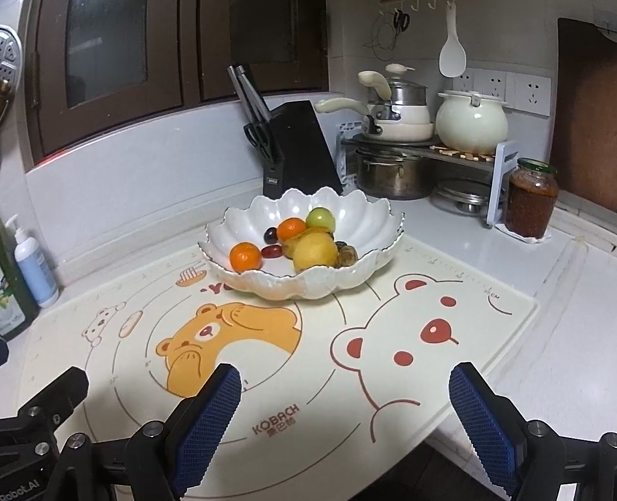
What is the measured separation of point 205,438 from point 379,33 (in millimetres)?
875

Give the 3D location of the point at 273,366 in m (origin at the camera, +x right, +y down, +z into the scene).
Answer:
(-0.037, 0.113, 0.283)

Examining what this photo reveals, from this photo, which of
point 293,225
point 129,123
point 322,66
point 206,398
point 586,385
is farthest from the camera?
point 322,66

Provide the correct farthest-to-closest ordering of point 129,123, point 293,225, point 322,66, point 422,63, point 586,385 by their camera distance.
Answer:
point 322,66 > point 422,63 > point 129,123 > point 293,225 > point 586,385

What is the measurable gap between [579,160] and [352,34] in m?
0.634

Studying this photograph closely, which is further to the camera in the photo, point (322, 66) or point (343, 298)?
point (322, 66)

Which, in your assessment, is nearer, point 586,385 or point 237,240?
point 586,385

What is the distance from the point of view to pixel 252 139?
600 millimetres

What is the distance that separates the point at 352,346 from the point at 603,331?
342 mm

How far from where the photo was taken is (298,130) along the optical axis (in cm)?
57.3

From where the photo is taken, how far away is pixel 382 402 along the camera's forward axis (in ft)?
0.756

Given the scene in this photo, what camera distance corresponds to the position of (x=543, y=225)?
442 millimetres

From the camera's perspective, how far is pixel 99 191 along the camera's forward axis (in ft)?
1.608

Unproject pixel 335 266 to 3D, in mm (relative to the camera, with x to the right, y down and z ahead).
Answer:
(34, 20, 379)

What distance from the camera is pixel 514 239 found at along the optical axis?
472mm

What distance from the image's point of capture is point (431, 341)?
28.7cm

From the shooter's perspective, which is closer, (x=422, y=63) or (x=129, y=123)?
(x=129, y=123)

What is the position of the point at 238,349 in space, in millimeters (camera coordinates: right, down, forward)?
(-76, 104, 307)

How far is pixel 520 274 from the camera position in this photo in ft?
1.231

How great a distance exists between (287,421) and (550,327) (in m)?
0.320

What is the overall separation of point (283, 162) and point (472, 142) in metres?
0.377

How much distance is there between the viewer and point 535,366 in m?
0.230

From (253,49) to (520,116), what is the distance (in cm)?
64.5
